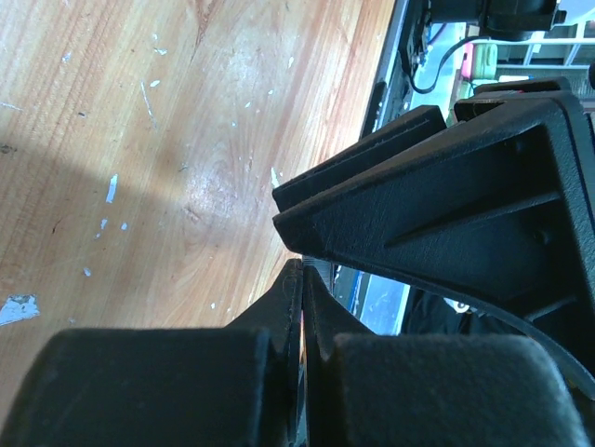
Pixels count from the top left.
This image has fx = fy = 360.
Q1. Is the spot at (x=12, y=131) further back in the scene than the spot at (x=191, y=80)?
A1. no

Q2. Depth check: which is nearer the camera, the spot at (x=198, y=53) or the spot at (x=411, y=190)?
A2. the spot at (x=411, y=190)

Q3. Looking at this photo, what's the depth of the spot at (x=125, y=188), in cm? A rough figure will do.
A3. 12 cm

Q4. Give the depth of the spot at (x=359, y=264) relative to the camera. [cm] A rough figure will do.
A4. 12 cm

